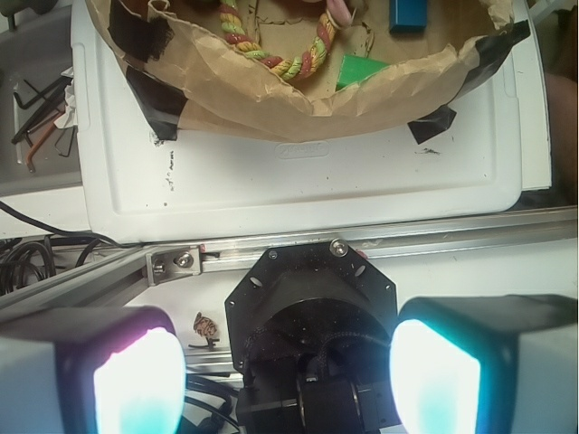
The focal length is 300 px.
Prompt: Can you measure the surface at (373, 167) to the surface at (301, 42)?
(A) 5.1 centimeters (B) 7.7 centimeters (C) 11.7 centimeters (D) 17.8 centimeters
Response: C

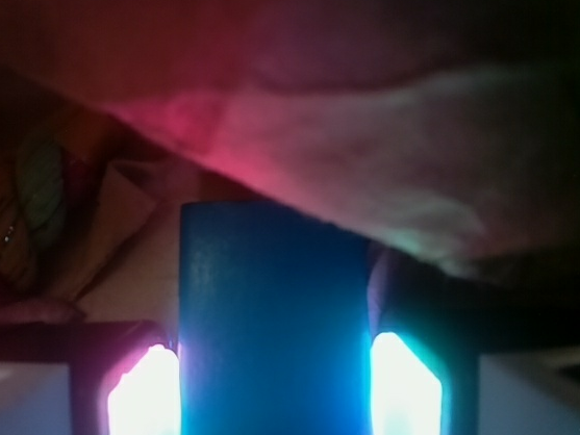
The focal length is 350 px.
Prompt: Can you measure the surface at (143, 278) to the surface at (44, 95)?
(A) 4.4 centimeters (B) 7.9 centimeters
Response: A

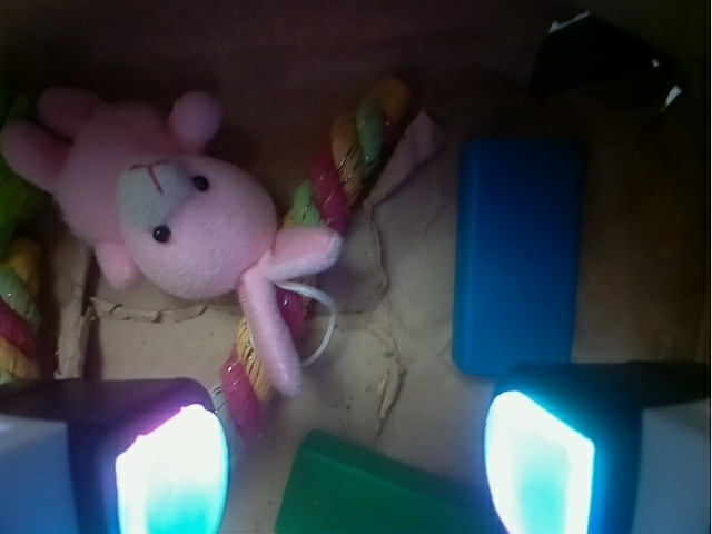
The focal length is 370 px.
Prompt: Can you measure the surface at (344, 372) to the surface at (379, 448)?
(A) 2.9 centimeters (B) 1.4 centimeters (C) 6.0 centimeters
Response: A

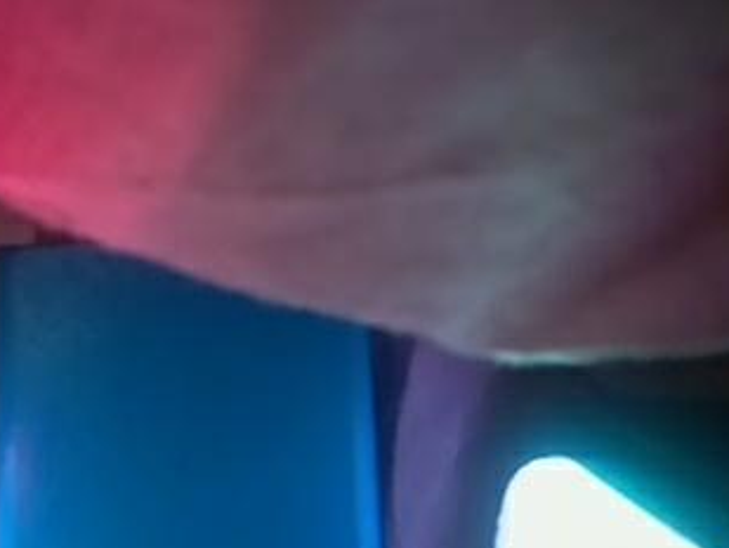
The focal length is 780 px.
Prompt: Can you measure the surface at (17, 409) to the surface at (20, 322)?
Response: 0.8 centimeters.

